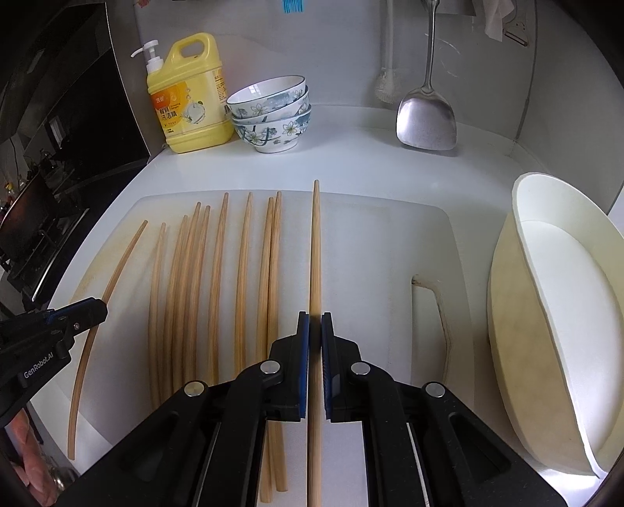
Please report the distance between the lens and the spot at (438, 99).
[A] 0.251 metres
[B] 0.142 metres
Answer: [A] 0.251 metres
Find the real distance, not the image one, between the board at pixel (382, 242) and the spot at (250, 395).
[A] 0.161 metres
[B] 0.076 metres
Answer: [A] 0.161 metres
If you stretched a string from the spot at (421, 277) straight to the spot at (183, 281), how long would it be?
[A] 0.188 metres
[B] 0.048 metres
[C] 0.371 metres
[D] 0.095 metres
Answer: [A] 0.188 metres
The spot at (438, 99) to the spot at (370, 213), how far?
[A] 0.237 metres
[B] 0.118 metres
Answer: [A] 0.237 metres
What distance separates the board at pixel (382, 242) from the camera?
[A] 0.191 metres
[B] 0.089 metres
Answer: [A] 0.191 metres
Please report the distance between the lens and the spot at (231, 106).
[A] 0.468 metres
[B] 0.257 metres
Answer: [B] 0.257 metres
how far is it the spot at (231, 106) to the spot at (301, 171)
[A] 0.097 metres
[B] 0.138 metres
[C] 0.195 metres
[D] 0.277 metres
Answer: [B] 0.138 metres
